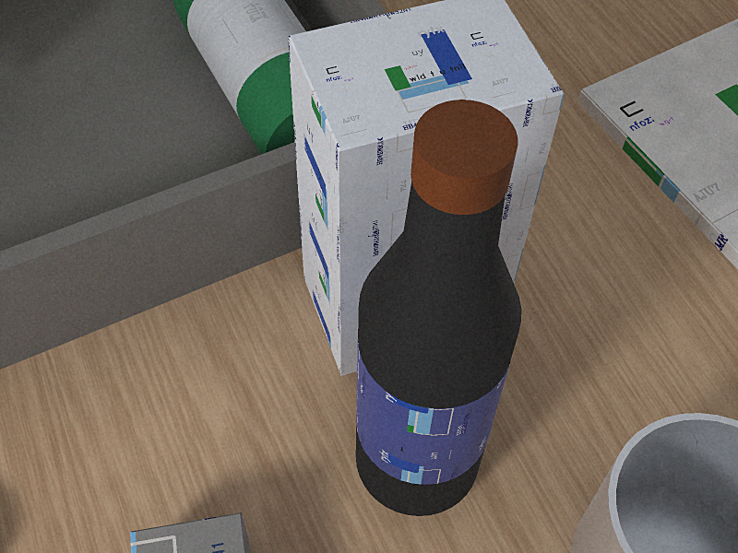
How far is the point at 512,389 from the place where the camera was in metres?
0.493

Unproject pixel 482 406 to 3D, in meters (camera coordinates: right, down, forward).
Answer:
(0.043, 0.050, 0.371)

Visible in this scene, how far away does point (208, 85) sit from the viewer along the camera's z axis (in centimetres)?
60.3

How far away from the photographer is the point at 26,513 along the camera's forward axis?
0.452 meters

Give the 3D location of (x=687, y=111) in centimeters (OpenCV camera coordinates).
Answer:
(19.3, -10.0, 58.7)

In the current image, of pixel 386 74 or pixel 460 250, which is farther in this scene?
pixel 386 74

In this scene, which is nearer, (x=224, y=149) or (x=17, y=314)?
(x=17, y=314)

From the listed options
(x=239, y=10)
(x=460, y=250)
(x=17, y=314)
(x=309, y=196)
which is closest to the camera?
(x=460, y=250)

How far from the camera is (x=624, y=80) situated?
23.63 inches

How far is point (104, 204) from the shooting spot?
0.550 m

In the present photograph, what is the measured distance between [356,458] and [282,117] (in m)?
0.184

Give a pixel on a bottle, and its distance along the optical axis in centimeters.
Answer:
[438, 317], 32.4 centimeters

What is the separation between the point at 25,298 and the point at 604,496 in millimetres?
278

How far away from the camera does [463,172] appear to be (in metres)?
0.272

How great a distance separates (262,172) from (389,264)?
0.521 ft

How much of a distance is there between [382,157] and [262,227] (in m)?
0.159

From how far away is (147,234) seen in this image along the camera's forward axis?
46.7 cm

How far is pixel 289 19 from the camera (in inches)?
21.95
